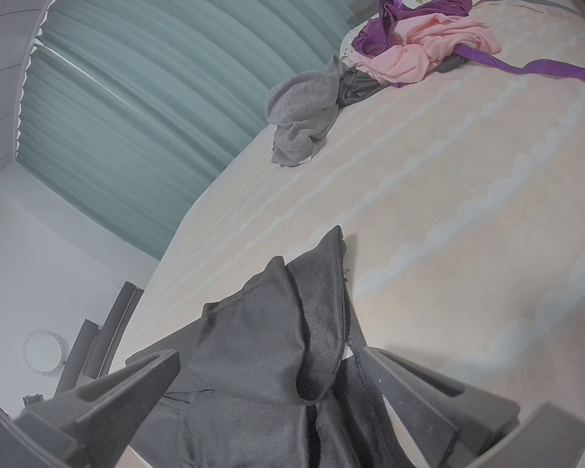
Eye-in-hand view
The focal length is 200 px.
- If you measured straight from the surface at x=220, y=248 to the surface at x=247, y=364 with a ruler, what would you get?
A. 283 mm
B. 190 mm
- A
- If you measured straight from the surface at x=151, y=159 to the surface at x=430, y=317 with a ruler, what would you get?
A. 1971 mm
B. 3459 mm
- A
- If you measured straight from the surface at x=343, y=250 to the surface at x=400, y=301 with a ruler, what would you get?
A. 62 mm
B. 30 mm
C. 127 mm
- A
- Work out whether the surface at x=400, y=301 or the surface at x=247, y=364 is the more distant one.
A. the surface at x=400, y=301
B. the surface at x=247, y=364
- B
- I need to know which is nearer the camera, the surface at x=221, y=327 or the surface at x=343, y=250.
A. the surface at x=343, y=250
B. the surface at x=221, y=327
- A
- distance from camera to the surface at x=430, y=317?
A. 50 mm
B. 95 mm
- B
